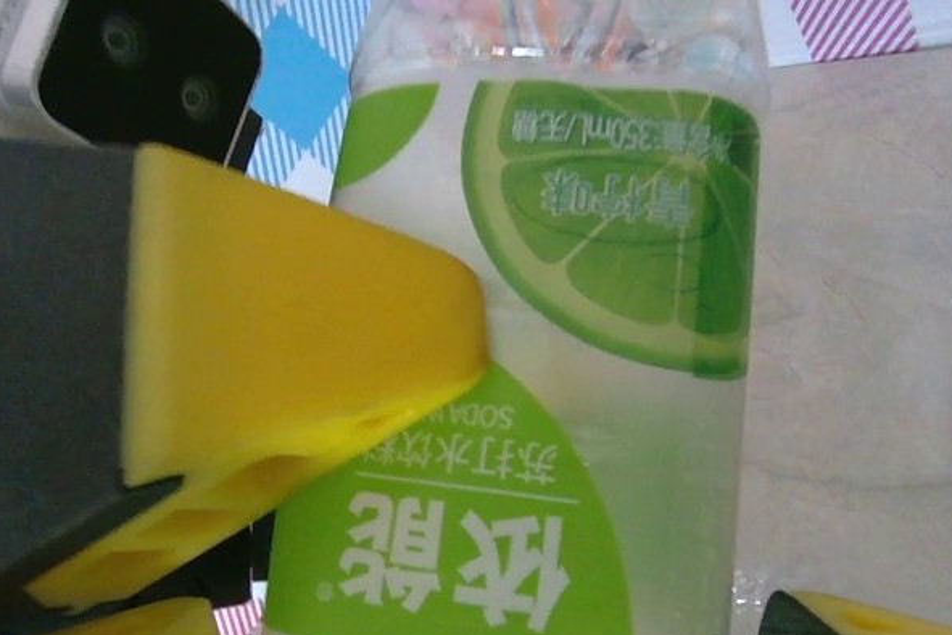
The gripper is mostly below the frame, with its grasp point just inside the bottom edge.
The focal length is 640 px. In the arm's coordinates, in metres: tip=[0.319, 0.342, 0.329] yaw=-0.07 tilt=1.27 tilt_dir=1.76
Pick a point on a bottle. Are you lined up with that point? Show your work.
Bottle: pixel (498, 592)
Spot straight below the gripper: (489, 627)
Offset right in the image ~ 0.017 m
Offset up in the image ~ -0.006 m, after correcting for the viewing angle (in raw pixels, the point is above the landing spot)
Image right, in the arm's axes = (cos(yaw), sin(yaw)) = (cos(-0.07), sin(-0.07)) = (0.998, -0.070)
Image up, in the arm's axes = (-sin(yaw), cos(yaw)) = (0.070, 0.998)
Move = offset right * image right + offset up * image up = 0.017 * (0.998, -0.070) + (-0.006) * (0.070, 0.998) = (0.017, -0.007) m
New position = tip + move = (0.319, 0.342) + (0.017, -0.007) = (0.336, 0.335) m
Distance to move = sqrt(0.017**2 + (-0.007)**2) = 0.018 m
Lined up (within 0.02 m)? 0.018 < 0.02, so yes
